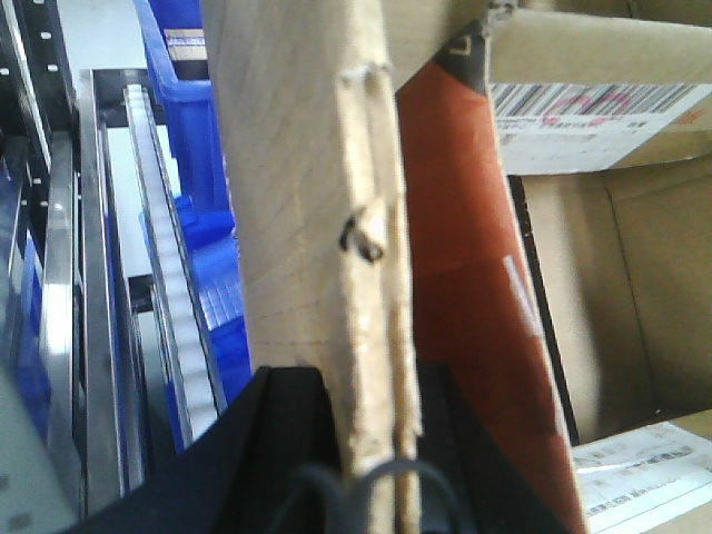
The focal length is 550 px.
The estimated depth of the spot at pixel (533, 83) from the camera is 17 cm.
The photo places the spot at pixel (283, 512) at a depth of 7 cm.
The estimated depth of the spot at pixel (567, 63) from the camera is 16 cm.
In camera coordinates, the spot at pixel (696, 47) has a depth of 17 cm.
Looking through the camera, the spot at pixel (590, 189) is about 32 cm away.
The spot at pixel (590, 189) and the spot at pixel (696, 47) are 15 cm apart.
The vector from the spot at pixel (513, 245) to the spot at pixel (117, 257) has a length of 56 cm.
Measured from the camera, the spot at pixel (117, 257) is 60 cm away.
